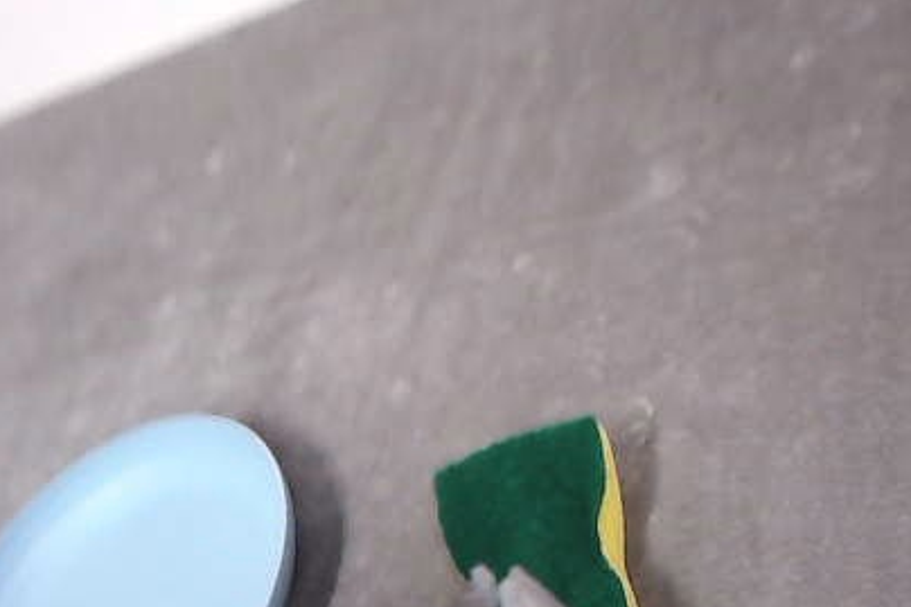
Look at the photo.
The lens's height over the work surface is 30.1 centimetres.
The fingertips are 19.5 centimetres off the work surface.
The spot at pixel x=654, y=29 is 0.0 centimetres above the work surface.
